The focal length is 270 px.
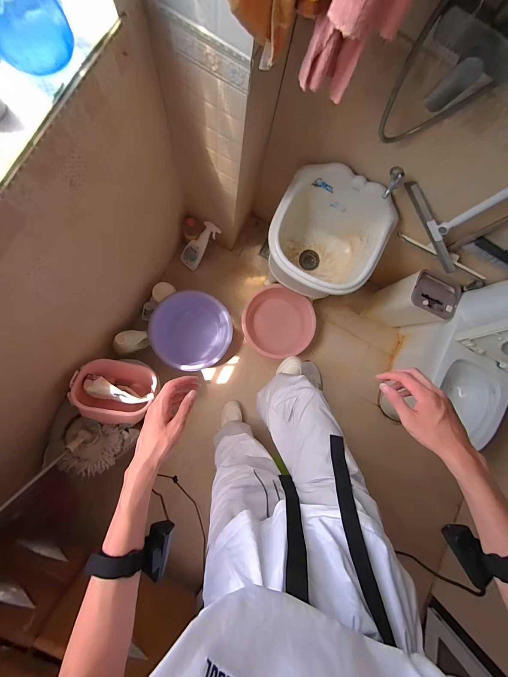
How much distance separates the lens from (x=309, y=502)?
21.38 inches

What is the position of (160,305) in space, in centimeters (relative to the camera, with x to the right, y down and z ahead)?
(-41.2, -14.6, 118.0)

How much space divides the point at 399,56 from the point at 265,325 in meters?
1.103

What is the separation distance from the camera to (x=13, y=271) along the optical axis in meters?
0.544

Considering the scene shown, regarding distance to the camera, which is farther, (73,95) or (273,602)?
(73,95)

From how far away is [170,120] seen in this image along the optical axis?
0.756m

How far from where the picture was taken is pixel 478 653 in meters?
1.085

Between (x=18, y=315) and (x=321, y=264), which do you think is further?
(x=321, y=264)

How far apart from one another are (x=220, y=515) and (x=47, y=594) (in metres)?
0.627

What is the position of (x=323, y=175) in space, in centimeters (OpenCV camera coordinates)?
(23.4, -55.1, 90.9)

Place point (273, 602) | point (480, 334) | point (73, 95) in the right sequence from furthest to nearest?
point (480, 334)
point (73, 95)
point (273, 602)

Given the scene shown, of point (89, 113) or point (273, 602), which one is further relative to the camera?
point (89, 113)

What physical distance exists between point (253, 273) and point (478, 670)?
192.7 cm

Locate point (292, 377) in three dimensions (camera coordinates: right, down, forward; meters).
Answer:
(0.127, 0.128, 0.876)

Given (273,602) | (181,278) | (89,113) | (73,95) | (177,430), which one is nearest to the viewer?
(273,602)

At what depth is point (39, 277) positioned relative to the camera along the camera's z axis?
609 millimetres

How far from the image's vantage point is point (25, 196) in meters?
0.489

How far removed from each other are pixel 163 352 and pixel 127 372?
19.3cm

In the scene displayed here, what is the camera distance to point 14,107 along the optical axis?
0.452 metres

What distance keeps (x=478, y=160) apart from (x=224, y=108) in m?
0.657

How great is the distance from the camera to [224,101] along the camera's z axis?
2.049 ft

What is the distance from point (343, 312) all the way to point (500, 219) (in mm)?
713

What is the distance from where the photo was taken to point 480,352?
1059 millimetres
